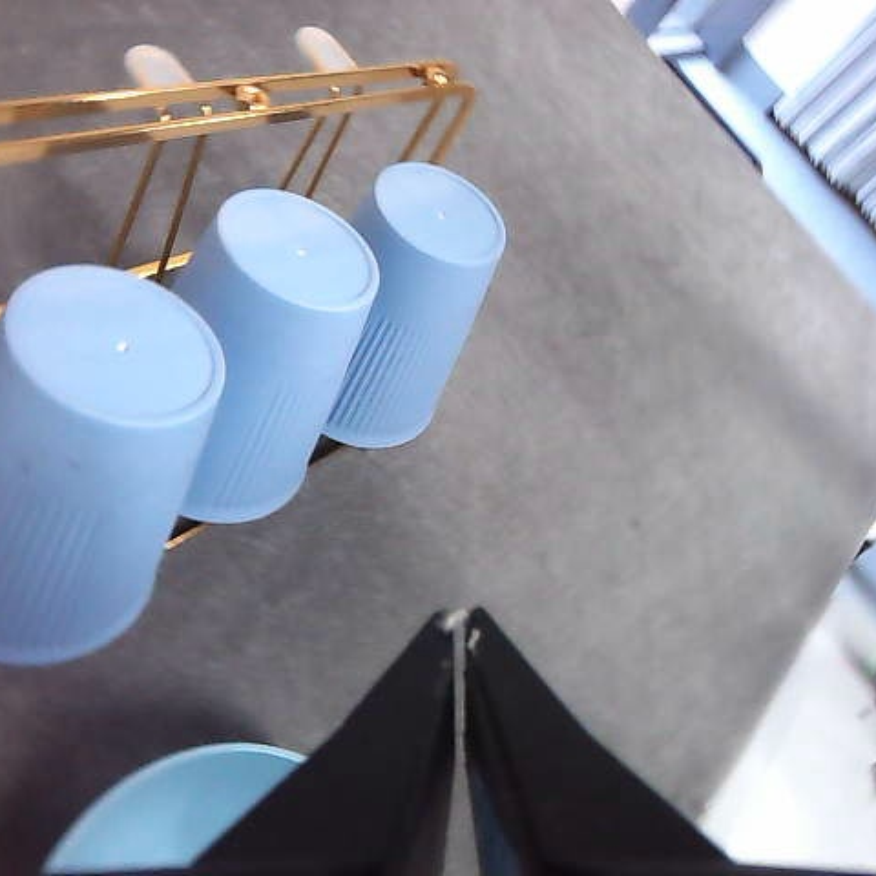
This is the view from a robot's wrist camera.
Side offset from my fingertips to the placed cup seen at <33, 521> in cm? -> Left 11.7 centimeters
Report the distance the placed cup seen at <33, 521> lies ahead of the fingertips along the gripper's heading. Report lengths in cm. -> 9.9 centimeters
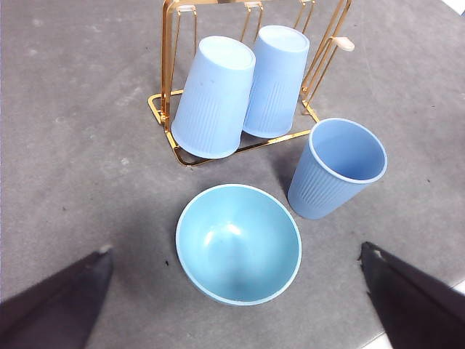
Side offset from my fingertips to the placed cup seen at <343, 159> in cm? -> Right 12.3 centimeters
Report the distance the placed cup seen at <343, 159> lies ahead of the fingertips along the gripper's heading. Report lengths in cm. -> 26.6 centimeters
